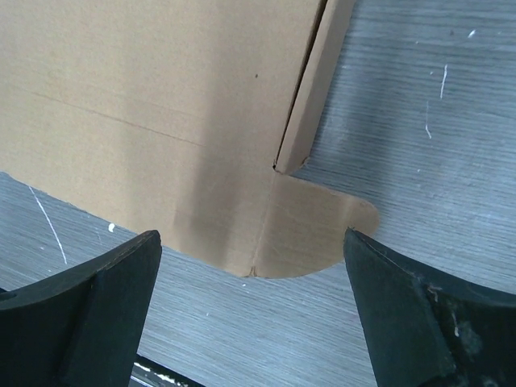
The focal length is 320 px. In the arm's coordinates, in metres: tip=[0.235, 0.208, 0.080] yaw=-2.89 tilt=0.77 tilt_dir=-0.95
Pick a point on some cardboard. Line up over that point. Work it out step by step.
Cardboard: pixel (151, 113)
Spot straight below the gripper: (252, 232)
Error right in the picture ~ -0.053 m
Error up in the picture ~ 0.058 m
Picture right, in the arm's axes = (cos(yaw), sin(yaw)) = (cos(-2.89), sin(-2.89)) = (-0.969, -0.249)
Picture up, in the arm's axes = (-sin(yaw), cos(yaw)) = (0.249, -0.969)
Move = error right * picture right + error up * picture up = -0.053 * (-0.969, -0.249) + 0.058 * (0.249, -0.969) = (0.066, -0.043) m
Target = tip + move = (0.235, 0.208) + (0.066, -0.043) = (0.301, 0.165) m
Length of the move = sqrt(0.066**2 + (-0.043)**2) = 0.079 m
Lined up to begin with (within 0.02 m)? 0.079 >= 0.02, so no
